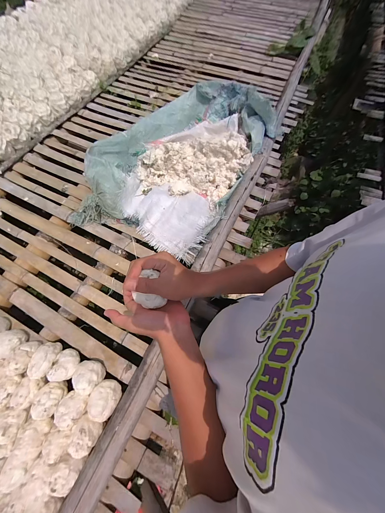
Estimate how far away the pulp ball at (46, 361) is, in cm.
54.6
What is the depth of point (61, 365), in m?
0.511
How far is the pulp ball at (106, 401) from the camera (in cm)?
50.2
